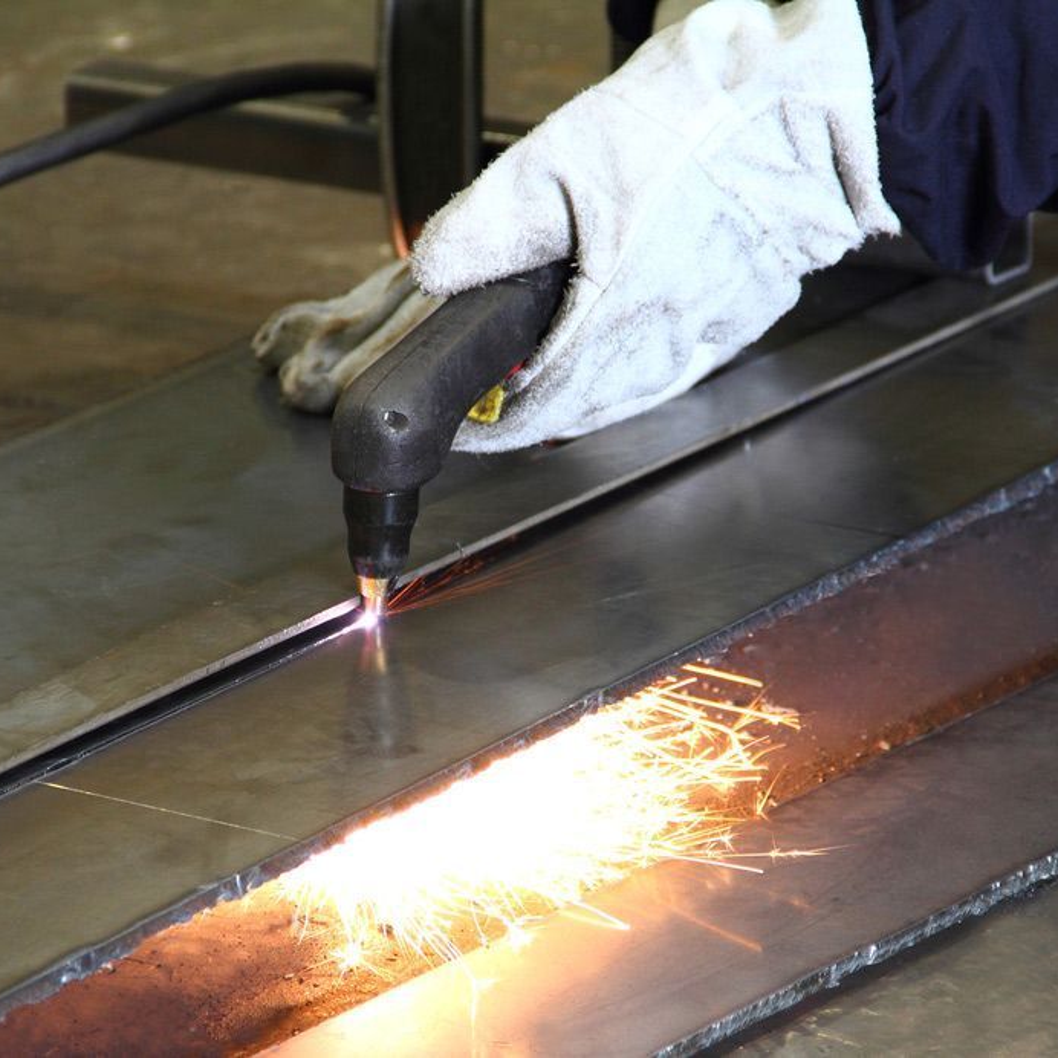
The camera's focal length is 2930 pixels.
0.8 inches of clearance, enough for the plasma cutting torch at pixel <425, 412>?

Nope

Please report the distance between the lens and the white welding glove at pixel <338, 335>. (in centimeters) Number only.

122.3

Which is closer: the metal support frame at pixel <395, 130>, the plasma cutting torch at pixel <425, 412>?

plasma cutting torch

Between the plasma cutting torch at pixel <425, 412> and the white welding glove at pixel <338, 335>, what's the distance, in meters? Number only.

0.231

